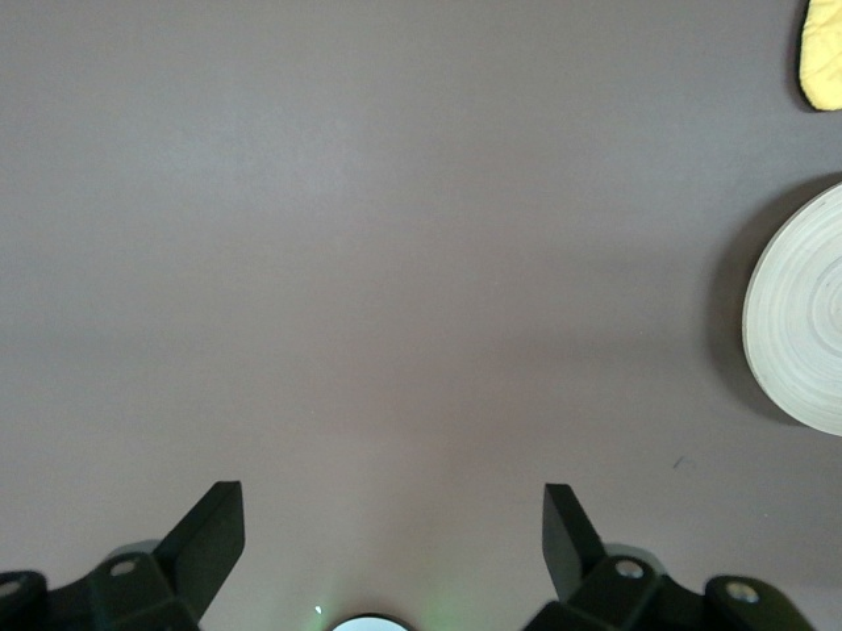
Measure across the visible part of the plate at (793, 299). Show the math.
True size: about 22.4 cm
Edge pixels: (792, 216), (792, 416)
Size in the image = 416 - 216 = 200 px
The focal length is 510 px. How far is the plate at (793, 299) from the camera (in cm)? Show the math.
Distance = focal length * true size / size in the image = 510 * 22.4 / 200 = 57.1 cm
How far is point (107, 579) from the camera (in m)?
0.101
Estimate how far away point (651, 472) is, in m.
0.637
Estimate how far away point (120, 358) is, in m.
0.627
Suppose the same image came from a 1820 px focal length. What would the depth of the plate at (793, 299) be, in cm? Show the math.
Distance = focal length * true size / size in the image = 1820 * 22.4 / 200 = 203.8 cm
